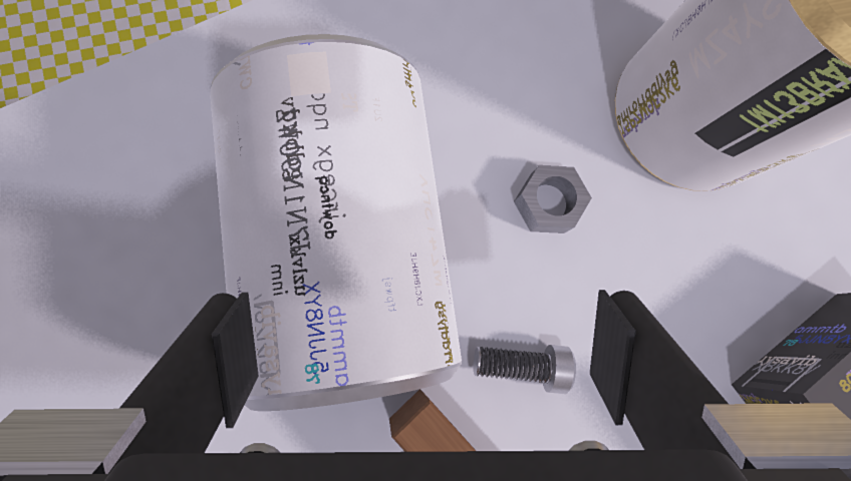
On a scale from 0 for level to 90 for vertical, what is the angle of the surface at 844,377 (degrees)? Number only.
0

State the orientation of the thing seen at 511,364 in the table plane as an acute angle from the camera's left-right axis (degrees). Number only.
6

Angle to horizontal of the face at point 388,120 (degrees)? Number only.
35

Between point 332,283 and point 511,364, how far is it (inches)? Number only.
3.6

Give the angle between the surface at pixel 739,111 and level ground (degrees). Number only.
90

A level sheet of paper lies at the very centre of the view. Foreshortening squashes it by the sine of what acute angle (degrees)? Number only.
79

